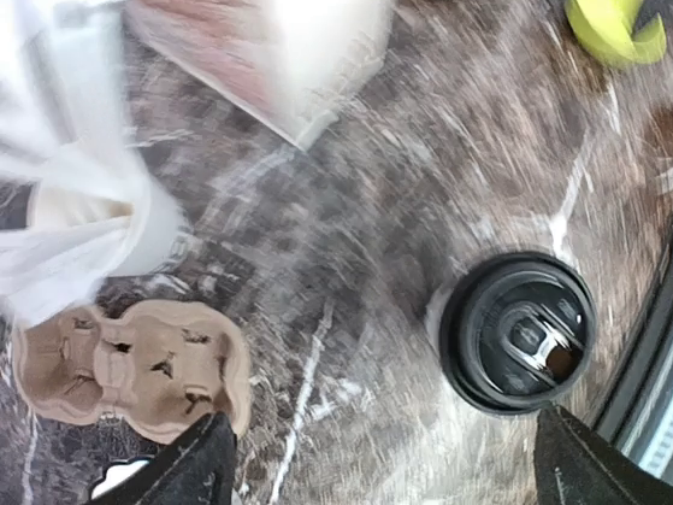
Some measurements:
Input: From the camera's view, which way would the black plastic lid have to be slid to move it toward the gripper, left or right?
Output: Left
Input: In a horizontally flipped, selfie-style version of this photo, is the bare marble on the left or right?
Output: Left
Input: Splitting the photo into two halves along a vertical line through the gripper, is the black plastic lid found in the left or right part?
Output: Right
Input: With only the camera's flash as light, would the black plastic lid receive less flash light than the bare marble?
Output: No
